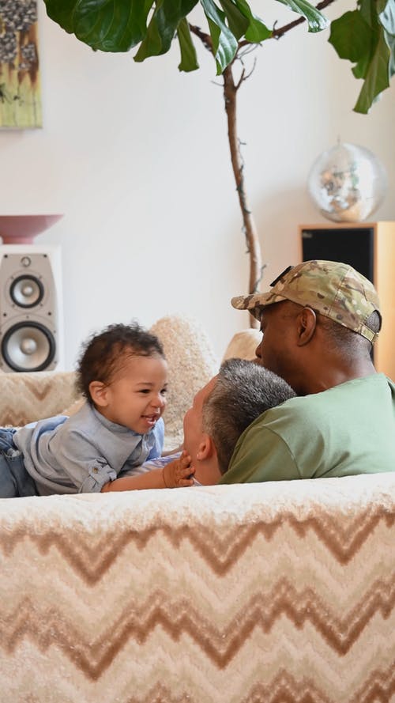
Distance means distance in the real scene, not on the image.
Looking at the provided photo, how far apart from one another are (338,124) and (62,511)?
4.03 metres

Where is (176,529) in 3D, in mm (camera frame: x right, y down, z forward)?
(-24, 204, 1124)

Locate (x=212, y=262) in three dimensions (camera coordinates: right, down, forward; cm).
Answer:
(7, -44, 490)

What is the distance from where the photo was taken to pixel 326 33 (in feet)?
15.7

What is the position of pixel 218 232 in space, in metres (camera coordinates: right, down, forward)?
(0.10, -0.59, 4.88)

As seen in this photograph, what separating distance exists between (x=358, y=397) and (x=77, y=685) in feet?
1.91

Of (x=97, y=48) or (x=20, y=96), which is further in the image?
(x=20, y=96)

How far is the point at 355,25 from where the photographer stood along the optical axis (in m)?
1.97

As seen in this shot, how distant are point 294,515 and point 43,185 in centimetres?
385

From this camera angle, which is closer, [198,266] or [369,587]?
[369,587]

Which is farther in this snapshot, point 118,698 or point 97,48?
point 97,48

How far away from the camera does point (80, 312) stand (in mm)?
4828

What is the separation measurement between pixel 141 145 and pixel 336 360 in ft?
11.1

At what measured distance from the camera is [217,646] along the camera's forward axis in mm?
1160

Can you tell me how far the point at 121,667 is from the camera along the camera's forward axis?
1.13 meters

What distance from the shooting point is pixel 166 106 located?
478 cm

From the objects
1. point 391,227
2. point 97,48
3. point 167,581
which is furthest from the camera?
point 391,227

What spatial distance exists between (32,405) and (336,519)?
1.69 metres

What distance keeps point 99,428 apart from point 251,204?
305 centimetres

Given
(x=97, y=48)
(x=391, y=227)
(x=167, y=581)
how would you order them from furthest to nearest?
(x=391, y=227)
(x=97, y=48)
(x=167, y=581)

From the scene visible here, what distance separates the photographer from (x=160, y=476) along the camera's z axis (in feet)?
5.67

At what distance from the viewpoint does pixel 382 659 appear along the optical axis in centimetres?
120

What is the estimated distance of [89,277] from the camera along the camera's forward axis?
15.8 feet
